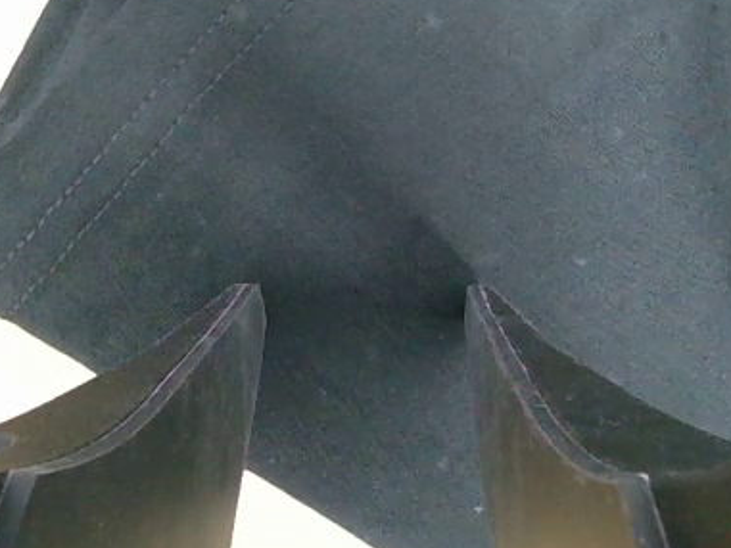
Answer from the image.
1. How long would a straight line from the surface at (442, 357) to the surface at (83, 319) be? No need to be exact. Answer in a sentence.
Measured in 3D, the distance from the surface at (442, 357) to the surface at (83, 319) is 7cm.
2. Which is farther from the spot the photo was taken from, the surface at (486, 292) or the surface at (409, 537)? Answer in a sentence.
Seen from the camera, of the surface at (486, 292) and the surface at (409, 537) the further one is the surface at (409, 537).
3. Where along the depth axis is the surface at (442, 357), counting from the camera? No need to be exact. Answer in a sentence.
The z-distance from the camera to the surface at (442, 357) is 16cm.
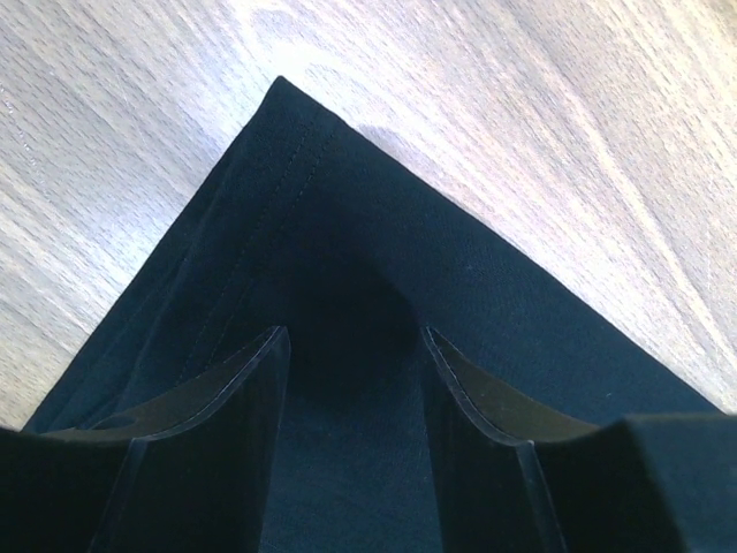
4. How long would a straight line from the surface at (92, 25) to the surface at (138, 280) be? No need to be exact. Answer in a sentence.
Measured in 3D, the distance from the surface at (92, 25) to the surface at (138, 280) is 8cm.
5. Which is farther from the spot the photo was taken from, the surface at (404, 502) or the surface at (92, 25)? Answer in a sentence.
Seen from the camera, of the surface at (404, 502) and the surface at (92, 25) the further one is the surface at (404, 502).
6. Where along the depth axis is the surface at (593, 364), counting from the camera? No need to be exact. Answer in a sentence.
The z-distance from the camera to the surface at (593, 364) is 17cm.
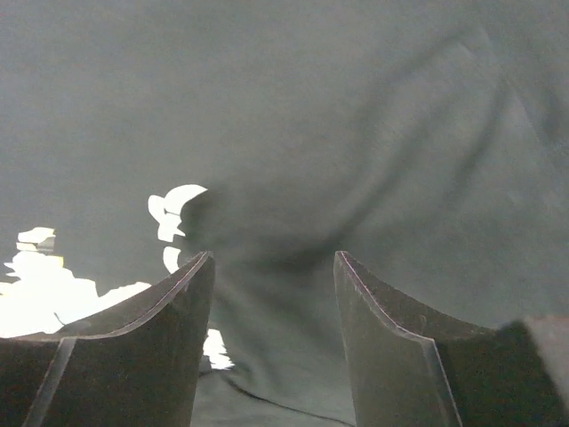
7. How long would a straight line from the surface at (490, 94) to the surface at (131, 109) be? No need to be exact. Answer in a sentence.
Measured in 3D, the distance from the surface at (490, 94) to the surface at (131, 109) is 20cm.
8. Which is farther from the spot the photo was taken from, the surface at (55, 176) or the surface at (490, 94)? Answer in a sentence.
Seen from the camera, of the surface at (55, 176) and the surface at (490, 94) the further one is the surface at (55, 176).
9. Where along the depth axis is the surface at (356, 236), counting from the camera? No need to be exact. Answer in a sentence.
The z-distance from the camera to the surface at (356, 236) is 19cm.
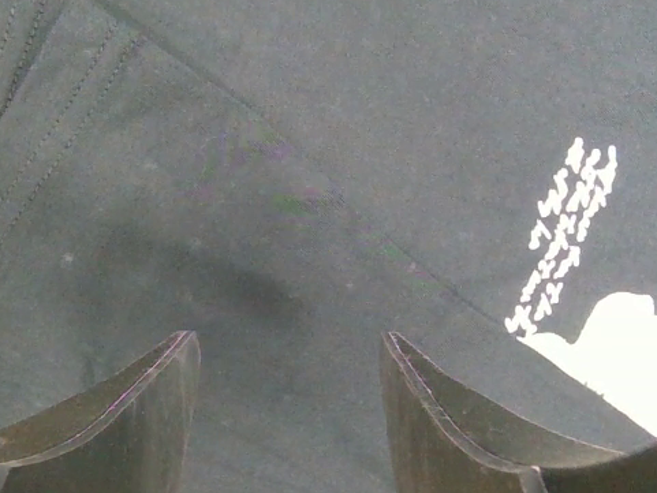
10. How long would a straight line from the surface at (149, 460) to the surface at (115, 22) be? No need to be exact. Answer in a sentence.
Measured in 3D, the distance from the surface at (149, 460) to the surface at (115, 22) is 14cm.
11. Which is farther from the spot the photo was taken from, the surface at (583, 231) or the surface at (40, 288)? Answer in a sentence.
Seen from the camera, of the surface at (583, 231) and the surface at (40, 288) the further one is the surface at (583, 231).
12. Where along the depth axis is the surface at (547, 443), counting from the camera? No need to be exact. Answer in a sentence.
The z-distance from the camera to the surface at (547, 443) is 7cm.
